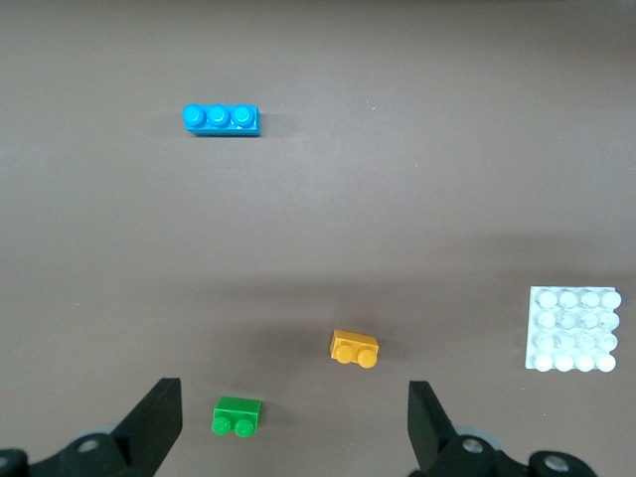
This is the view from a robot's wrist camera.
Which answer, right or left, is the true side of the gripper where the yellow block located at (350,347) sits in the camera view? right
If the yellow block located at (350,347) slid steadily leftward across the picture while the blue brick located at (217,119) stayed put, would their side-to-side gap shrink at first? yes
